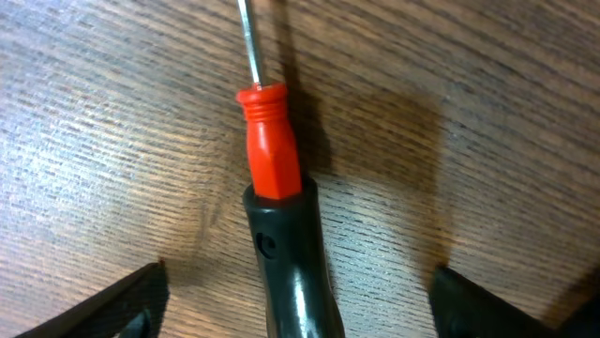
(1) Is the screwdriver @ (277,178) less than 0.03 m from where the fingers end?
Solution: no
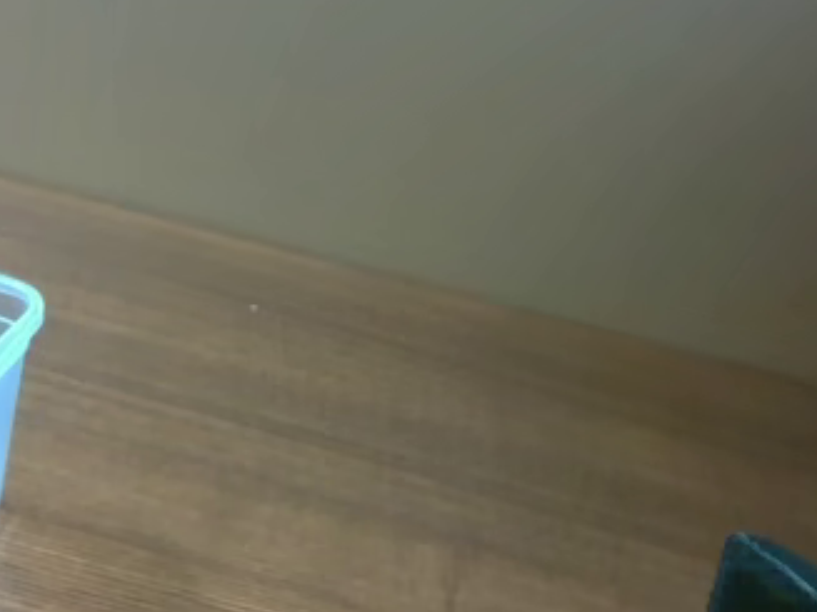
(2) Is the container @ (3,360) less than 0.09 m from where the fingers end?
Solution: no
